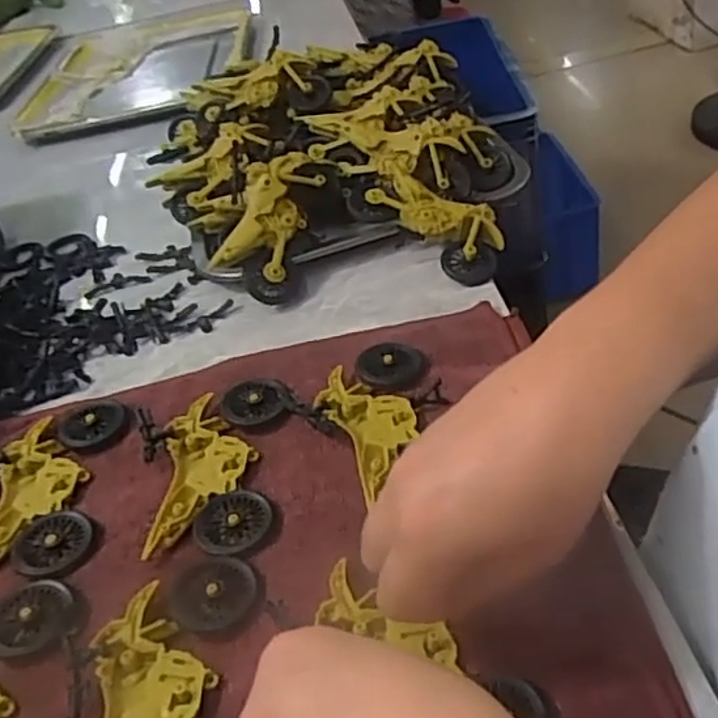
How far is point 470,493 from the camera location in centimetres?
25.0

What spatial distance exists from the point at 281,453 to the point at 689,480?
0.719 ft

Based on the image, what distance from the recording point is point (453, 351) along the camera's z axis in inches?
17.70

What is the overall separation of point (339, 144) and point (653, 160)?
1957 mm

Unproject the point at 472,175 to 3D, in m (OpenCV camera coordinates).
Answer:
(0.089, -0.141, 0.575)

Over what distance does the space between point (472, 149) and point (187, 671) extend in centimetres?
41.6

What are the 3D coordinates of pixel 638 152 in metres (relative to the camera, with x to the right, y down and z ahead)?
(0.891, -0.658, 2.306)

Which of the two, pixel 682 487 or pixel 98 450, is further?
pixel 98 450

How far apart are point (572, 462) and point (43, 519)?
11.04 inches

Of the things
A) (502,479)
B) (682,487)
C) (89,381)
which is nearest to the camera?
(502,479)

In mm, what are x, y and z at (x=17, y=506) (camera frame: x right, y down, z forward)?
(-174, 76, 420)

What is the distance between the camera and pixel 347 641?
220 mm

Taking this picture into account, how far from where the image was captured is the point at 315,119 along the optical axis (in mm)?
636

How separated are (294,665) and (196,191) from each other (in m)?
0.450

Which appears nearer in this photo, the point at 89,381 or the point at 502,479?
the point at 502,479

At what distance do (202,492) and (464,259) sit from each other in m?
0.232

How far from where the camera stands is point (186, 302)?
0.561m

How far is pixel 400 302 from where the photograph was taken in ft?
1.682

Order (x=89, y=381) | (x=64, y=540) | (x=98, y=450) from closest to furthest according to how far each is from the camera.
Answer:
1. (x=64, y=540)
2. (x=98, y=450)
3. (x=89, y=381)

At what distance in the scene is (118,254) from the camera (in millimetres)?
652

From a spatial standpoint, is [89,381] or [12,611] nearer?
[12,611]

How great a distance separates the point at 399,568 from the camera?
0.265 meters

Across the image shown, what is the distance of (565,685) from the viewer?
283 mm
